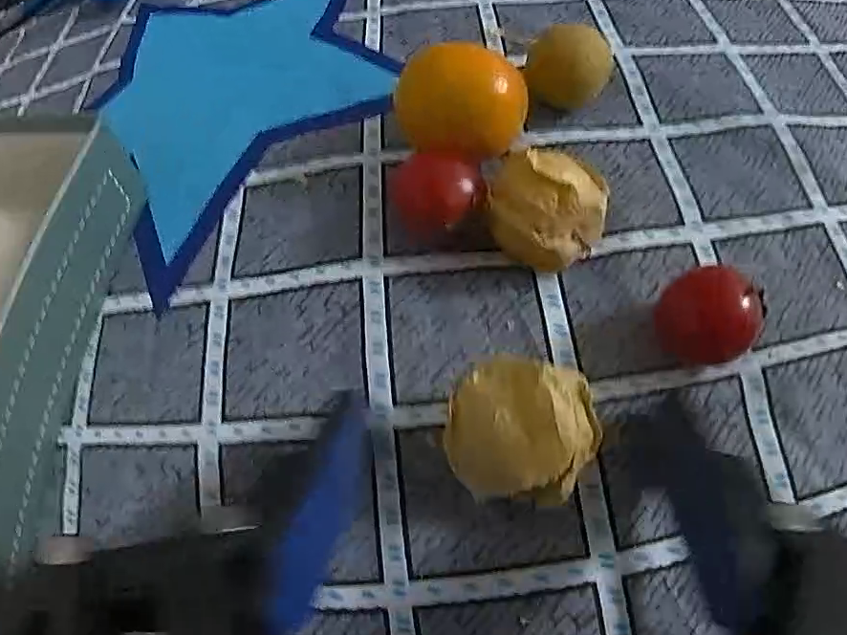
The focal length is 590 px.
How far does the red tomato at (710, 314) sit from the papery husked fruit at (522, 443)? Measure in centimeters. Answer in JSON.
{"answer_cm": 5.0}
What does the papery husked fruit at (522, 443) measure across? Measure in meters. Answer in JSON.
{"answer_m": 0.030}
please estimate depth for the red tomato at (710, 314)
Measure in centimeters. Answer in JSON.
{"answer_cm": 12.1}
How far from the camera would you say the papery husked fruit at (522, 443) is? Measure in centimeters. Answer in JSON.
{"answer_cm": 10.1}
